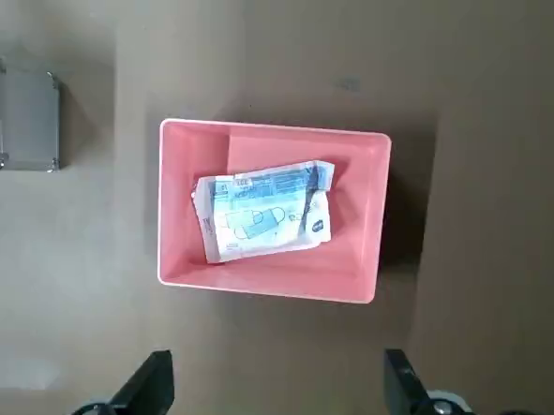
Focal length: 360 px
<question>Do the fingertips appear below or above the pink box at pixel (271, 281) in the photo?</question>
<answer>below</answer>
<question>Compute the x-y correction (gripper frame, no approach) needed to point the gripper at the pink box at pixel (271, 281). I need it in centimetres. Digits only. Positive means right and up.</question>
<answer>(-3.9, -7.9)</answer>
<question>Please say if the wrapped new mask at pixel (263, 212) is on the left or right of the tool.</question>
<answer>left</answer>
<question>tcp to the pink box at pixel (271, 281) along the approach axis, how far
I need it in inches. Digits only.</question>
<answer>15.9</answer>
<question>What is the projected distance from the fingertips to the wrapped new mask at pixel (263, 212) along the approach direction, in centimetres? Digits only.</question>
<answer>43.8</answer>
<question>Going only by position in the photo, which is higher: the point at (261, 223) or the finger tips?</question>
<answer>the point at (261, 223)</answer>
